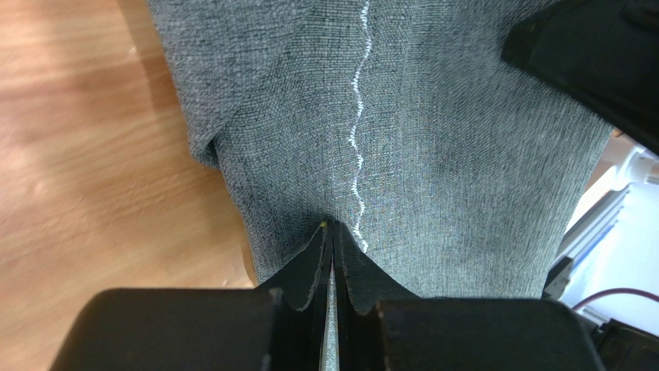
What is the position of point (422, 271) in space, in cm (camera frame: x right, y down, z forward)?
(4.5, 4.2, 16.9)

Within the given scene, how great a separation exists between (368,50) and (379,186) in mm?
54

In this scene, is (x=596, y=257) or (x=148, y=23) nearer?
(x=148, y=23)

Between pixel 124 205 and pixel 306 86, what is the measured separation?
68mm

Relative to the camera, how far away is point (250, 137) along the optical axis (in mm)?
109

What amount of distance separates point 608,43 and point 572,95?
1.5 centimetres

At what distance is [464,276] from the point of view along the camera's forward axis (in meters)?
0.176

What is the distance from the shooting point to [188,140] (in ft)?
0.331

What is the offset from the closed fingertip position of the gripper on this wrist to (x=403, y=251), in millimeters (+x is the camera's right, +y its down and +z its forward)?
(34, 11, 11)

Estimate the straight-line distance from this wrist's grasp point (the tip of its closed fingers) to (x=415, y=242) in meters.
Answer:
0.042

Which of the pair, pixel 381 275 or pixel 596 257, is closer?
pixel 381 275

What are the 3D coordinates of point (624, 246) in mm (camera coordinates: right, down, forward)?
(522, 104, 595)

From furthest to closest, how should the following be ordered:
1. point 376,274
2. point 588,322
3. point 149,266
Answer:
point 588,322
point 149,266
point 376,274

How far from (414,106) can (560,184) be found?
0.243 ft

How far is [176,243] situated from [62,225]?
0.032 metres

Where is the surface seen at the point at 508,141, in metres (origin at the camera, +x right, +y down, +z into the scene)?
(0.074, -0.020, 0.140)

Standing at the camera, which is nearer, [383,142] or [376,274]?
[376,274]

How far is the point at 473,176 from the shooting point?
0.150 meters

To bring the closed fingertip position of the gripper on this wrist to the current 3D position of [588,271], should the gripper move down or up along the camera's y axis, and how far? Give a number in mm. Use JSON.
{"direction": "down", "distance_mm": 123}

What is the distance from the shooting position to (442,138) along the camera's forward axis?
14.2cm

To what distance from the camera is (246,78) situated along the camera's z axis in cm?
9.7

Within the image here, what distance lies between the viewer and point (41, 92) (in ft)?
0.267

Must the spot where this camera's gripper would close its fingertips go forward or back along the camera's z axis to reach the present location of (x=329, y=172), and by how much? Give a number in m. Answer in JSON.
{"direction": "back", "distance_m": 0.019}

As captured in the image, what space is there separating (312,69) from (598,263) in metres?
0.721

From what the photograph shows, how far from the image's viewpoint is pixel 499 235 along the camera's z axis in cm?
16.2

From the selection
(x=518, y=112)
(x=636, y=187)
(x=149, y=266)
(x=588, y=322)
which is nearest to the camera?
(x=149, y=266)

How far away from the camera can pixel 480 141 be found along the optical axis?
0.142 m
